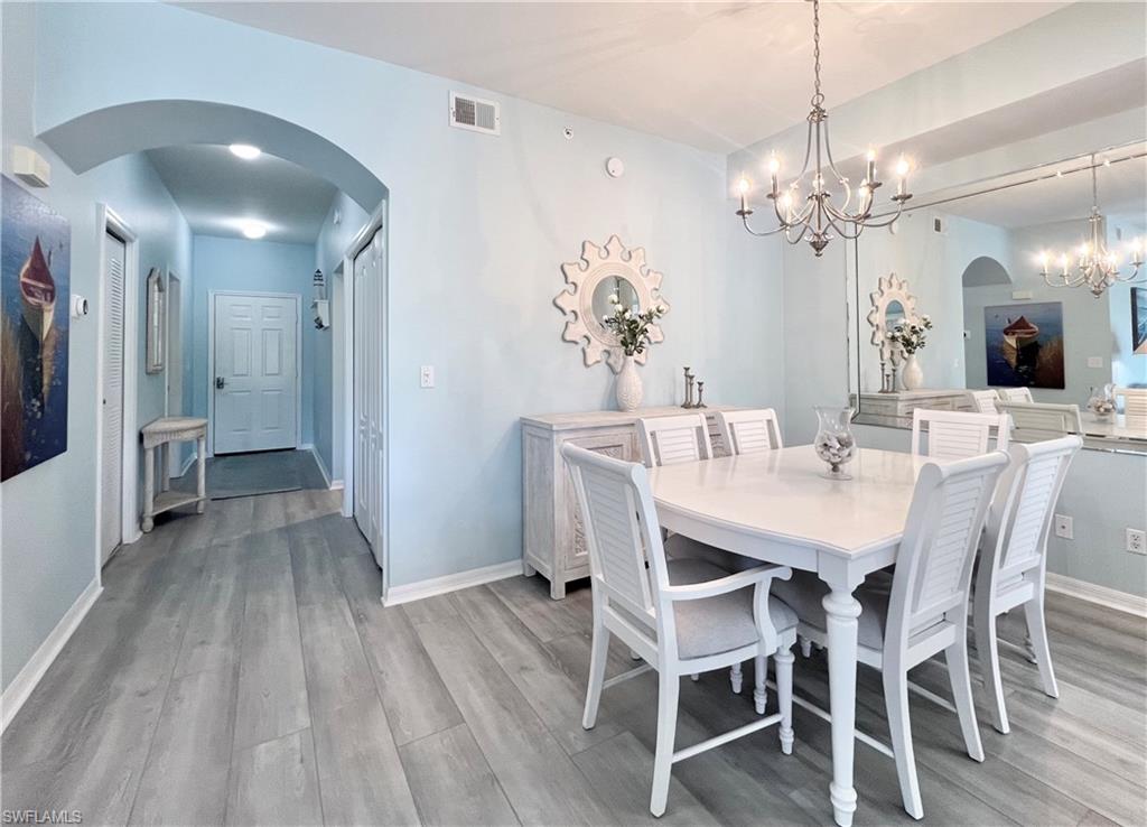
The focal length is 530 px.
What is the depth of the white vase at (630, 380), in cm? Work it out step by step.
Edges: (629, 356), (629, 411)
Physical span ≈ 34.0 cm
Apparent span = 411 - 356 = 55 px
Depth = focal length · physical span / apparent span = 530 · 34.0 / 55 = 327.6 cm
